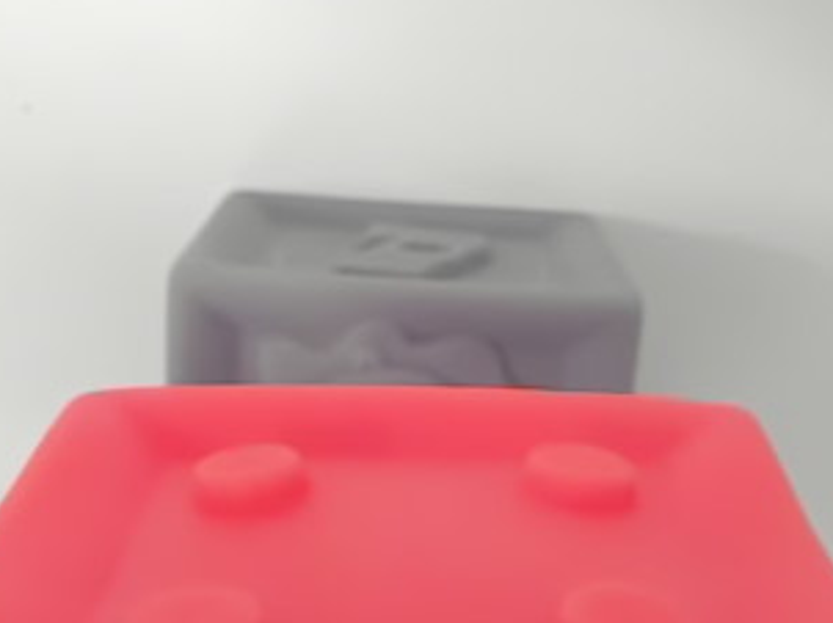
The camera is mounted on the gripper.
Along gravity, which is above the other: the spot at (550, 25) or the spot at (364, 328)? the spot at (364, 328)
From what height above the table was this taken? 20.6 cm
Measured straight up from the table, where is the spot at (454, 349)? 5.0 cm
